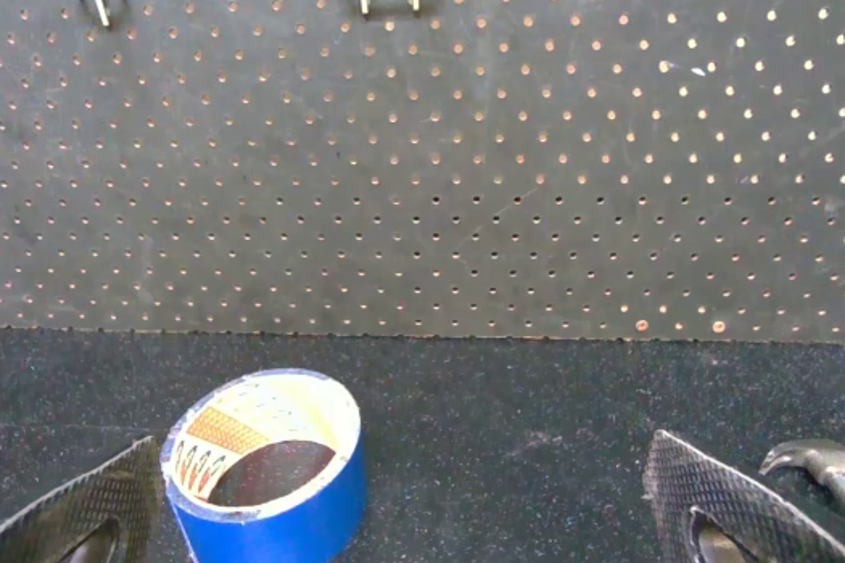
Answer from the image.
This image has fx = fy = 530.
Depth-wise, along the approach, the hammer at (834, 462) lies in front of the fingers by 11.8 cm.
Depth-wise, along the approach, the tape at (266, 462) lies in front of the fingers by 13.4 cm.
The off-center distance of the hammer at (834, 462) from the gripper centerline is 21.3 cm right.
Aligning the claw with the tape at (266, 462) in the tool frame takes 7.9 cm left and 15.4 cm down.
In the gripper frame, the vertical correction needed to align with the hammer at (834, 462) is 13.0 cm down.
